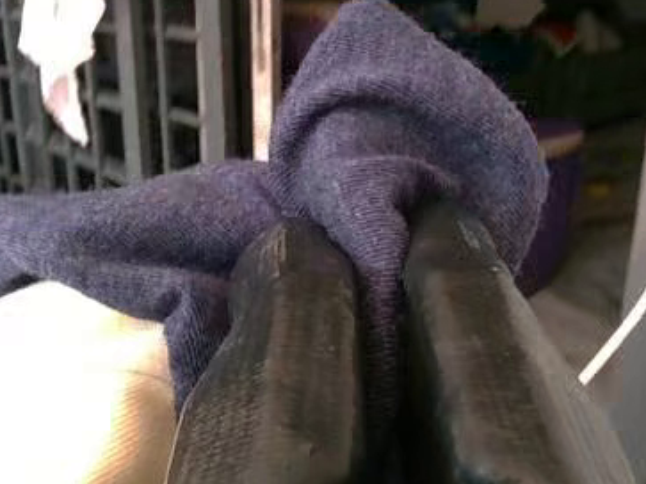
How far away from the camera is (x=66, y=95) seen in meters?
1.333

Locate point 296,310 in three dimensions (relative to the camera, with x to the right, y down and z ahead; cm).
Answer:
(-0.2, 0.6, 6.6)

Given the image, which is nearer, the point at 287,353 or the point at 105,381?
the point at 287,353

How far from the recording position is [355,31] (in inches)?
4.18

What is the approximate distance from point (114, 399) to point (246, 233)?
0.027 meters

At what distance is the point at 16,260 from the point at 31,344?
0.014m

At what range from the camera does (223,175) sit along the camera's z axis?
0.106 m

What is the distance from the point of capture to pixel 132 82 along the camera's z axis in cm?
122.9

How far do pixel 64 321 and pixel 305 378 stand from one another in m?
0.057

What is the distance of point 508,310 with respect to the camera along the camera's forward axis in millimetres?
66

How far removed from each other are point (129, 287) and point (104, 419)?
0.018m

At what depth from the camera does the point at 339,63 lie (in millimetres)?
105

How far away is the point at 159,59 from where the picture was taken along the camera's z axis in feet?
3.938

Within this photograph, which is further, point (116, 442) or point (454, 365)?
point (116, 442)

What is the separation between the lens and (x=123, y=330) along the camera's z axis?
0.102m

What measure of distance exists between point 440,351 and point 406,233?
0.072 feet

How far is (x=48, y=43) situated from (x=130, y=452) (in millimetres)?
1355

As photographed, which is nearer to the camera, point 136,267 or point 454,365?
point 454,365

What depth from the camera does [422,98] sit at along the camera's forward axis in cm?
9.7

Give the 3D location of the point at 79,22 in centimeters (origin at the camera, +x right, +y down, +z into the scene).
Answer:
(-42.9, -38.7, 123.0)

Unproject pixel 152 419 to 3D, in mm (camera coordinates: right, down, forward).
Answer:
(-22, 22, 92)
